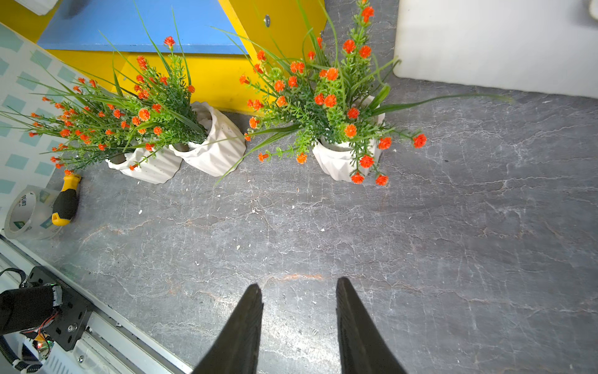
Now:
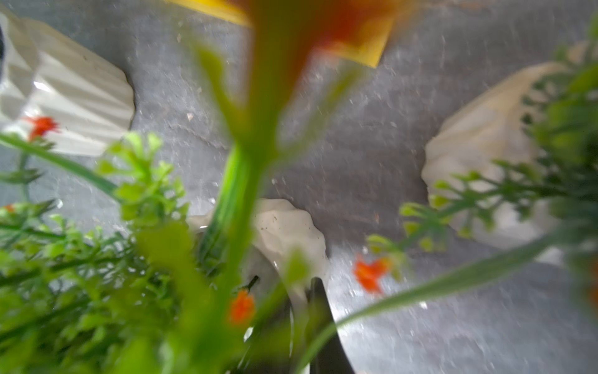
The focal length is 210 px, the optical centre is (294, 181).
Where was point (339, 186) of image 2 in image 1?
[279, 178]
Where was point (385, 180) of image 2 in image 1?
[300, 172]
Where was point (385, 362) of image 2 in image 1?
[306, 265]
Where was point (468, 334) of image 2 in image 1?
[345, 241]
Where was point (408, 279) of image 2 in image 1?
[314, 218]
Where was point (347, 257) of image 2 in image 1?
[285, 213]
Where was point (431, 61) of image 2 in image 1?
hidden
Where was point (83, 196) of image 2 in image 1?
[152, 206]
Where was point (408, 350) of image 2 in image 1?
[317, 257]
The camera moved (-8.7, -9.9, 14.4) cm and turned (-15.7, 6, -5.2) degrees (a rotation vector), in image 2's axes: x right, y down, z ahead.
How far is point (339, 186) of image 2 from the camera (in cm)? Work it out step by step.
In image 1: (279, 178)
Lens distortion: small
With the camera's turn undone = (279, 178) rotated by (15.7, -6, 5.2) degrees = (258, 116)
Parallax in x = 258 - 339 = -81 px
Pixels from centre = 258 - 294 = -36 px
Depth = (focal length * move right - pixels from centre * move ahead) / parallax = (210 * (-8.7) - (-36) * 14.4) / (-81) = (-1827 - (-518.4)) / (-81) = -1308.6 / (-81) = 16.2 cm
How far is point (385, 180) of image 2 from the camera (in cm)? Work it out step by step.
In image 1: (300, 172)
Lens distortion: small
With the camera's turn undone = (300, 172) rotated by (15.7, -6, 5.2) degrees = (281, 112)
Parallax in x = 281 - 385 = -104 px
Pixels from centre = 281 - 294 = -13 px
Depth = (focal length * move right - pixels from centre * move ahead) / parallax = (210 * (-8.7) - (-13) * 14.4) / (-104) = (-1827 - (-187.2)) / (-104) = -1639.8 / (-104) = 15.8 cm
